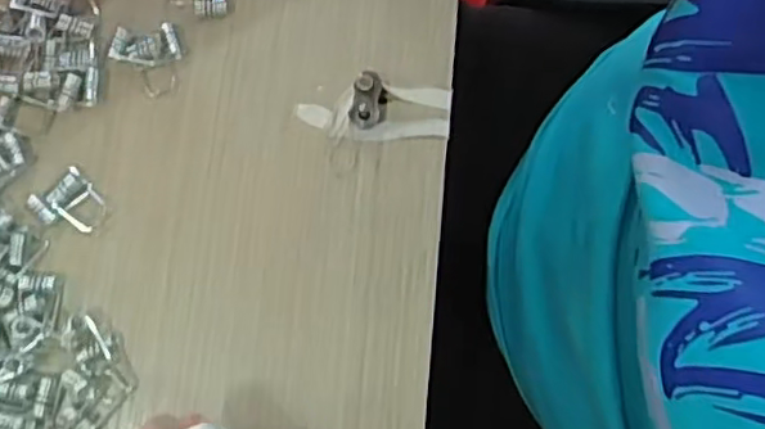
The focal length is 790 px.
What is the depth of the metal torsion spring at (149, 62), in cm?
31.8
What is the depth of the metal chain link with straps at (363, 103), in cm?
31.4
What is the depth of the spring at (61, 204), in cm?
30.4
